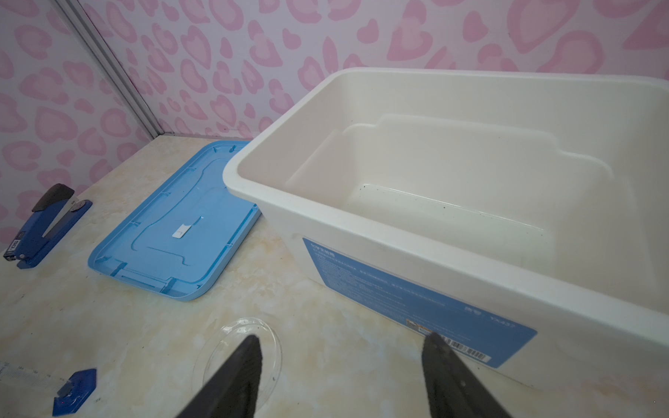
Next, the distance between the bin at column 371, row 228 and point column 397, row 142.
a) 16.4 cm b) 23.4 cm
b
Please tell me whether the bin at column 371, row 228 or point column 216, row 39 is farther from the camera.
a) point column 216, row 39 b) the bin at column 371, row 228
a
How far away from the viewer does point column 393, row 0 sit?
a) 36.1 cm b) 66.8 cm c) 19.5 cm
a
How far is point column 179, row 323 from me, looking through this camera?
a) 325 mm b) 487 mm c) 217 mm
a
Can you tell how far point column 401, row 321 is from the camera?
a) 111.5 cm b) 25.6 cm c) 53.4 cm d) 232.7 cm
b
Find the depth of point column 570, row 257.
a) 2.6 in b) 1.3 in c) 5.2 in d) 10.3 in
d
